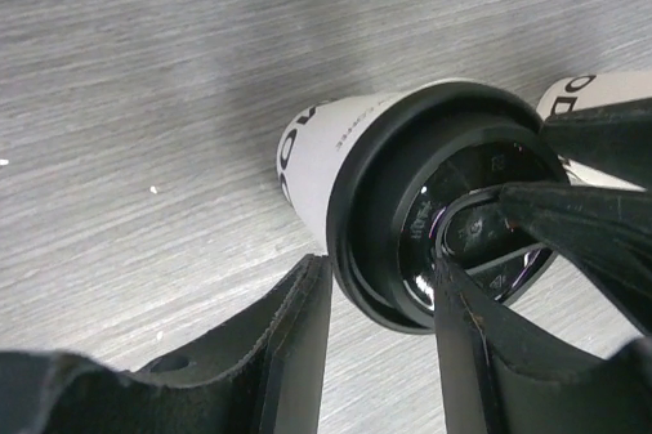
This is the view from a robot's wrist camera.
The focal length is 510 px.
[request] Estimate how far the paper cup at (592, 90) sits to the left or right of the gripper tips. [mm]
[reply] 120 to the right
[request] find the forward offset of the paper cup at (592, 90) from the fingertips along the tool axis
[mm]
[reply] 152
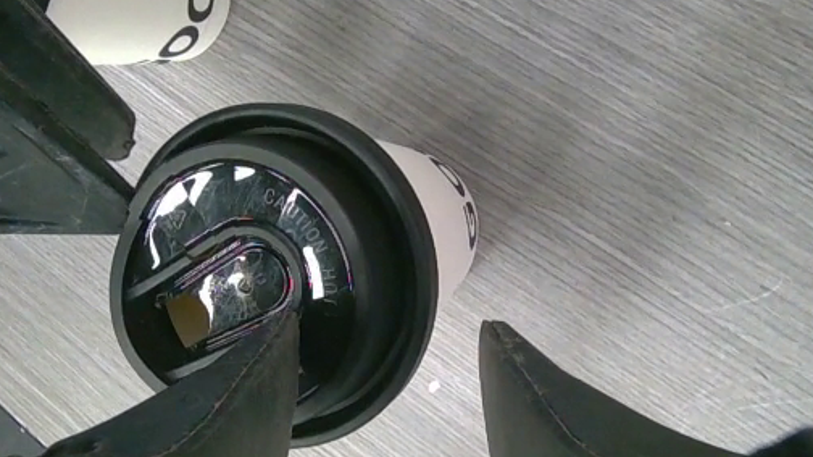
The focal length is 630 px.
[request] Estimate how far the cup at (271, 210) sits to the left or right of the gripper tips. [mm]
[reply] 26 to the left
[request] find the forward offset of the cup at (271, 210) from the fingertips along the tool axis
[mm]
[reply] 20
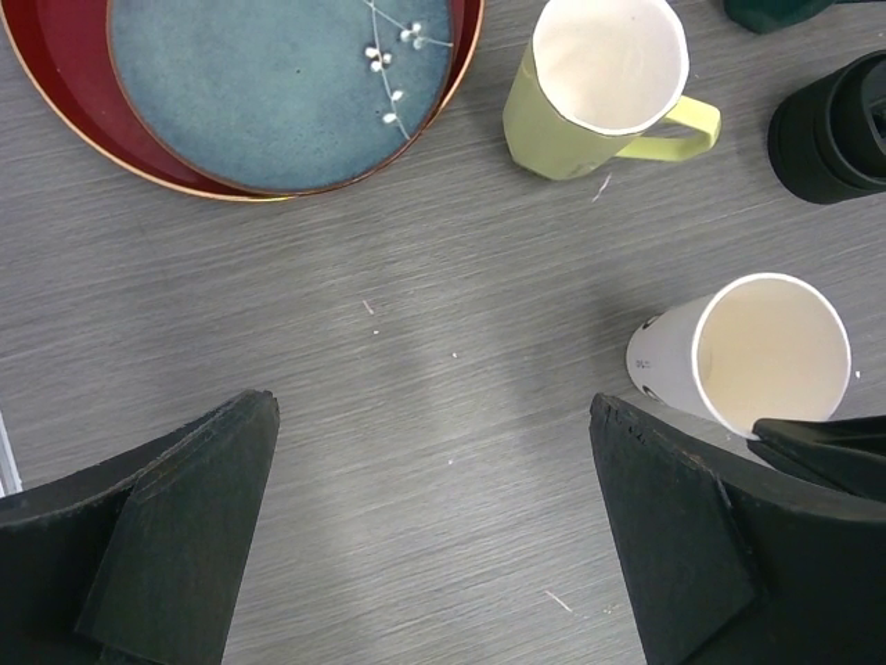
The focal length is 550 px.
[request] Estimate how far the yellow mug sits to the left or right of the gripper tips. [mm]
[reply] 94 to the right
[request] find the forward offset of the yellow mug from the fingertips along the tool axis
[mm]
[reply] 223
